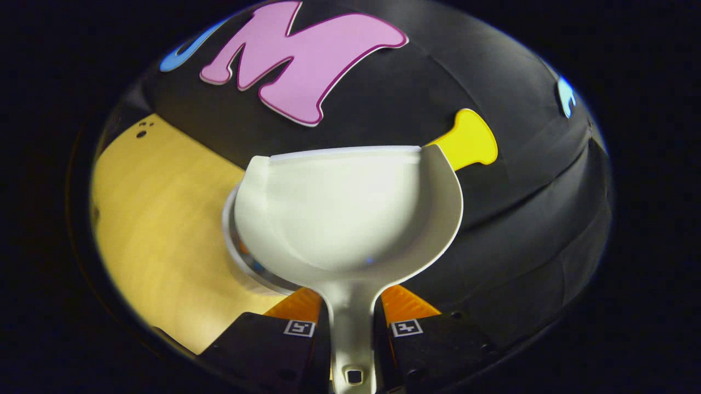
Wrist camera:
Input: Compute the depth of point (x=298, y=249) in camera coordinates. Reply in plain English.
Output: Its depth is about 6.0 inches.
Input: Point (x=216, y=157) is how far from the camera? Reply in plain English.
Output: 9.3 inches.
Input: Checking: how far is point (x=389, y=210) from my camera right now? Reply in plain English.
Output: Somewhere near 6.5 inches.
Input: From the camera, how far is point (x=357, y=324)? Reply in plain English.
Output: It's about 3.1 inches away.
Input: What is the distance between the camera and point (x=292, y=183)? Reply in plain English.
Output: It's 6.8 inches away.
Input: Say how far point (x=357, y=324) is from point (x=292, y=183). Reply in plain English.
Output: It's about 6.1 inches.
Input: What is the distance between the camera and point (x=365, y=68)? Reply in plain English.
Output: Point (x=365, y=68) sits about 8.1 inches away.
